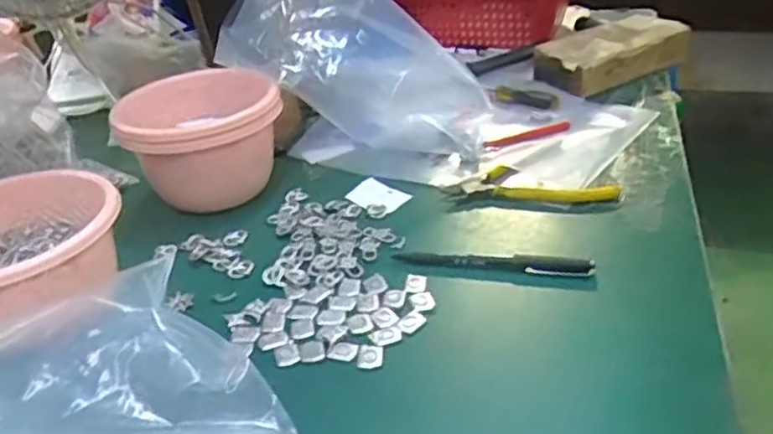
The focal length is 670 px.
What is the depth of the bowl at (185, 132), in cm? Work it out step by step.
Edges: (109, 113), (281, 113)
Actual span across the view ≈ 16.5 cm
Span in the image = 281 - 109 = 172 px
Depth = focal length × actual span / span in the image = 670 × 16.5 / 172 = 64.3 cm
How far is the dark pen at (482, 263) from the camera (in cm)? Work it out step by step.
Edges: (393, 256), (594, 268)
Actual span across the view ≈ 15.4 cm
Span in the image = √((594 - 393)² + (268 - 256)²) = 201 px
Depth = focal length × actual span / span in the image = 670 × 15.4 / 201 = 51.3 cm
